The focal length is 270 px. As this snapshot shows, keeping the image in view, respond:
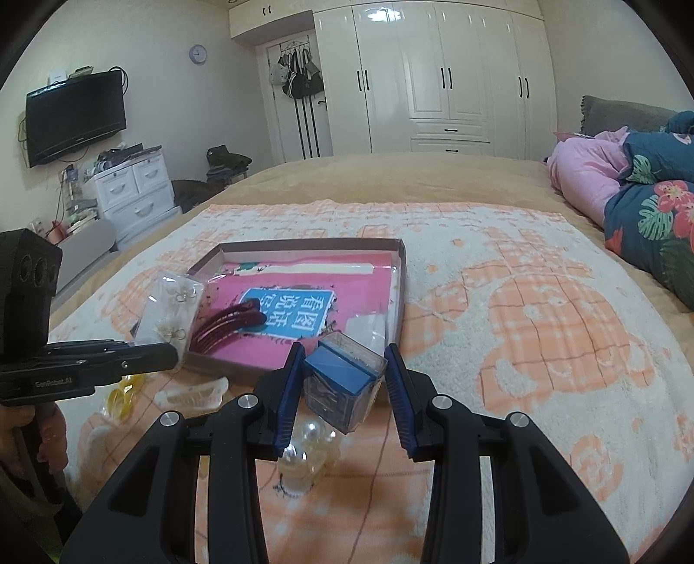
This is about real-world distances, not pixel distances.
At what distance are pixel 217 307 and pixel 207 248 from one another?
23.6 cm

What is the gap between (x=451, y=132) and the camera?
2.094 meters

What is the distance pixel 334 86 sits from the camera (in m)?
2.088

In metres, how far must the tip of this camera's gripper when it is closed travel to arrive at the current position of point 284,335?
0.159

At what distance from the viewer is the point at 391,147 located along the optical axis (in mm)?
2338

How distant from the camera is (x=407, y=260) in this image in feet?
1.200

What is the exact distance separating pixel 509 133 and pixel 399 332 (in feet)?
8.985

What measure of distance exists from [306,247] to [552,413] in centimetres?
36.8

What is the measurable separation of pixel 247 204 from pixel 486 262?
67.4cm

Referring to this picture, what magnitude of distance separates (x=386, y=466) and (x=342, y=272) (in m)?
0.258

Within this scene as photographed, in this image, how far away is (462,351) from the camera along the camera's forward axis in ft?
0.732

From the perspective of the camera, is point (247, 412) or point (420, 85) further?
point (420, 85)

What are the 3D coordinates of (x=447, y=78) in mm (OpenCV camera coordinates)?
(960, -1928, 1780)

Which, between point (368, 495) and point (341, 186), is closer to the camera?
point (368, 495)

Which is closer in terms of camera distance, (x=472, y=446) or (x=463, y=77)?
(x=472, y=446)

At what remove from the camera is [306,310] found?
0.994ft

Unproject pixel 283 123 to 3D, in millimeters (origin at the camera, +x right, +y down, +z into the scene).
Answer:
(-791, -2075, 2906)

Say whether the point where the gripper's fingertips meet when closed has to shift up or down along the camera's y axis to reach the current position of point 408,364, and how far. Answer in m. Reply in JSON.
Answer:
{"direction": "down", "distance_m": 0.034}

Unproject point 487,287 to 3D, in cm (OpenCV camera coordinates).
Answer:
(17.4, 0.3, 29.1)

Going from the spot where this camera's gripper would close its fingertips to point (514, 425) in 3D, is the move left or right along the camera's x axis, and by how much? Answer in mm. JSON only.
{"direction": "right", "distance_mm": 51}

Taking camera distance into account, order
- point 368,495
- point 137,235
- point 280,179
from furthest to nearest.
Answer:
point 137,235 → point 280,179 → point 368,495

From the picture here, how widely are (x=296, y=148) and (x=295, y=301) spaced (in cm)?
333.2

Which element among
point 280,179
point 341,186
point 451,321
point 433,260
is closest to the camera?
point 451,321

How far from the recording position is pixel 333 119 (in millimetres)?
2302

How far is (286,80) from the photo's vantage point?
247.1 cm

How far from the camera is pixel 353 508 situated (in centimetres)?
12.5

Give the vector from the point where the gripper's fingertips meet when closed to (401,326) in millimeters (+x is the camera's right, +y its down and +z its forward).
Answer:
(46, -2, 91)
